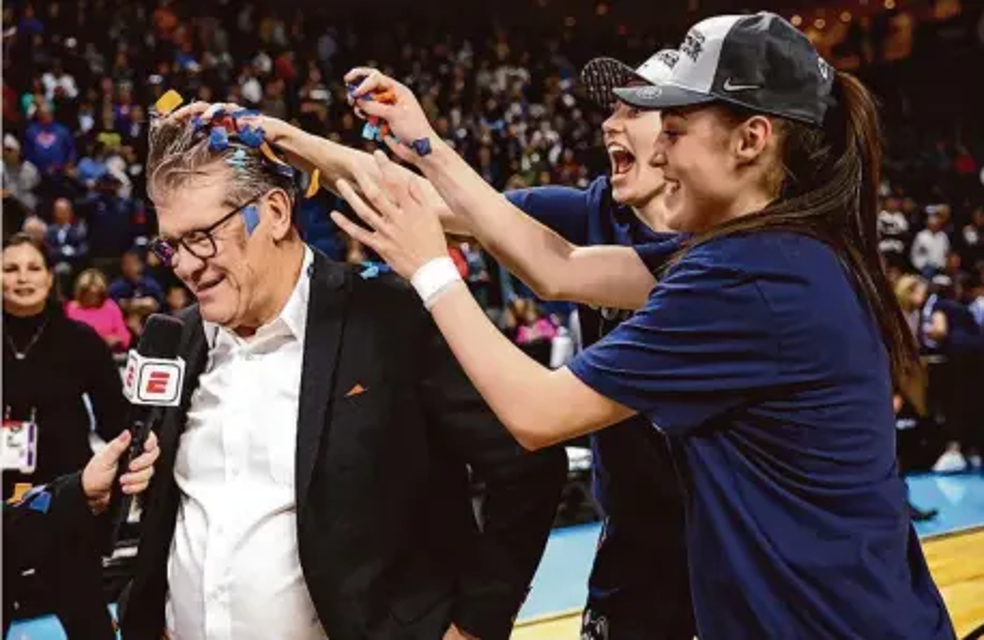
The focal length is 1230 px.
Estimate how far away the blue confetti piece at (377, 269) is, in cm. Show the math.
Opposite edges: (359, 271), (392, 271)
True size ≈ 6.0 cm
Size in pixels = 392 − 359 = 33 px
Distance from the camera = focal length × true size ÷ size in pixels = 1230 × 6.0 ÷ 33 = 223.6 cm
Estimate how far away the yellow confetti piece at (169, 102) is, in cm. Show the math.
Opposite edges: (155, 112), (180, 93)
True size ≈ 5.9 cm
Size in pixels = √((180 − 155)² + (112 − 93)²) = 31 px
Distance from the camera = focal length × true size ÷ size in pixels = 1230 × 5.9 ÷ 31 = 234.1 cm
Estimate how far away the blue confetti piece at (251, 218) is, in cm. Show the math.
Opposite edges: (247, 204), (253, 231)
True size ≈ 4.9 cm
Size in pixels = √((253 − 247)² + (231 − 204)²) = 28 px
Distance from the camera = focal length × true size ÷ size in pixels = 1230 × 4.9 ÷ 28 = 215.2 cm
